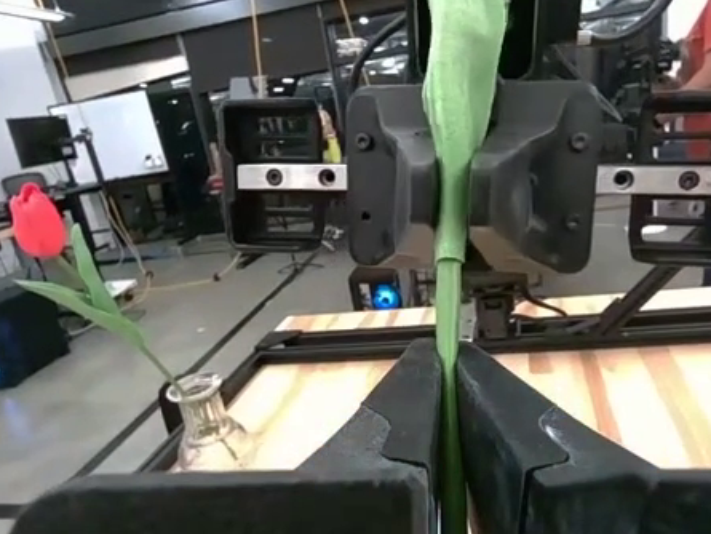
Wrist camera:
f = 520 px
Q1. Compute the depth of the long leaf at (464, 64) in camera coordinates.
A1. 0.4 ft

Q2. depth of pixel (74, 8) relative to the thin green stem at (449, 312), how much more
A2. 16.4 ft

Q3. How much is the distance from the long leaf at (464, 64) to the thin green stem at (449, 312)?
A3. 0.2 ft

Q4. Estimate the distance between the camera and pixel (178, 245).
A4. 18.4 ft

Q5. Depth reading at pixel (103, 135)?
A5. 17.1 ft

Q6. the depth at pixel (117, 362)?
A6. 10.6 ft

Q7. how far behind pixel (64, 294), depth-wise, is pixel (19, 318)?
A7. 9.2 ft

